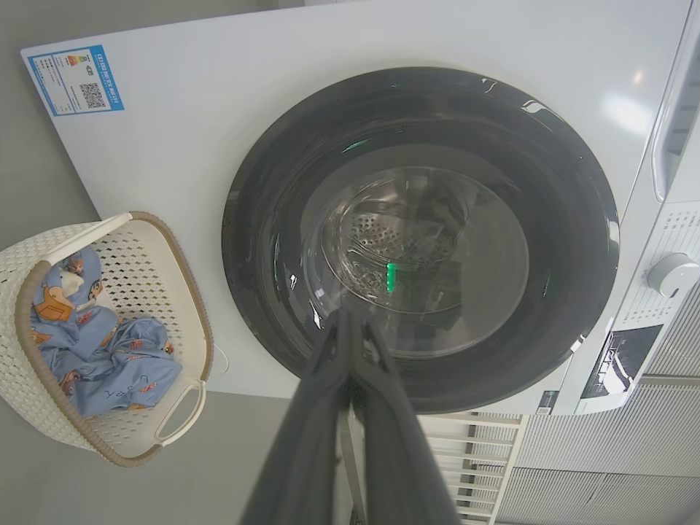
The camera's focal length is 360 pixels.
- spatial distance the control knob @ (672, 273) to the door @ (418, 240): 29.1 centimetres
- true distance point (552, 355) to point (550, 62): 33.4 centimetres
- camera depth of the door @ (418, 240): 47.8 centimetres
- the control knob @ (672, 273) depth: 38.6 centimetres
- lens-to-point (109, 491) distance: 53.3 centimetres
- spatial distance point (308, 181) to point (402, 223): 13.8 centimetres
- estimated depth of point (550, 62): 30.1 centimetres
- range to point (402, 223): 46.7 centimetres
